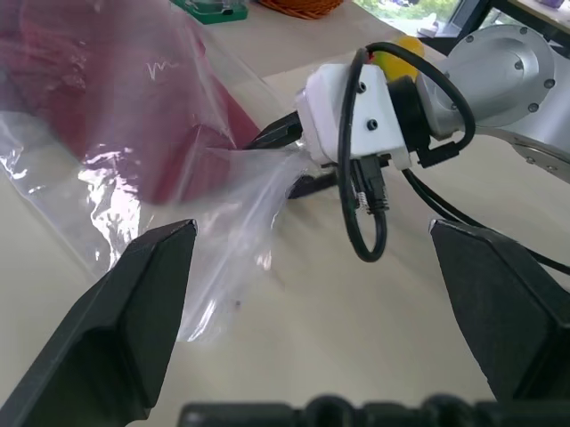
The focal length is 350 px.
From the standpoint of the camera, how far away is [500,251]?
0.07 meters

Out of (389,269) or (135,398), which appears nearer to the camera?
(135,398)

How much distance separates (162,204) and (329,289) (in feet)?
0.40

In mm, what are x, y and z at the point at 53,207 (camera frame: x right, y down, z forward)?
(-139, -4, 210)

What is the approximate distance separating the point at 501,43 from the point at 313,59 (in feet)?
0.91

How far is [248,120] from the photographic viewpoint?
0.31 m

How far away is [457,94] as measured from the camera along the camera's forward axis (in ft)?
0.63

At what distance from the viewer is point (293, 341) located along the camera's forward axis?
0.21 meters

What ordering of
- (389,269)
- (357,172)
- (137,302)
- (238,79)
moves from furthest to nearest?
(238,79), (389,269), (357,172), (137,302)

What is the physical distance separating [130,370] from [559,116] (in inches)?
9.39

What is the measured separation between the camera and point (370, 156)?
188mm

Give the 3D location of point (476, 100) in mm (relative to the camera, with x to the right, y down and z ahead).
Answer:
(112, -67, 203)

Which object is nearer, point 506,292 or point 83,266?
point 506,292

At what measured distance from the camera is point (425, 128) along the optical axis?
0.708ft

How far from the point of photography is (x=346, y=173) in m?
0.17

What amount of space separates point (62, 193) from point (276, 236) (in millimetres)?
140

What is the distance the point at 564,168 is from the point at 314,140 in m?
0.15

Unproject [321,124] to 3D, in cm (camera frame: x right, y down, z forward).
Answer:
(2.0, -4.9, 18.8)

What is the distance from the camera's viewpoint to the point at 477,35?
203mm

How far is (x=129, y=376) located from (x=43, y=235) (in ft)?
0.57

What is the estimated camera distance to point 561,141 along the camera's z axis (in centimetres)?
19.4

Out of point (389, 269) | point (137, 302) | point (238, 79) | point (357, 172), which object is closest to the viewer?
point (137, 302)

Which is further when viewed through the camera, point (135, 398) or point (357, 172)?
point (357, 172)
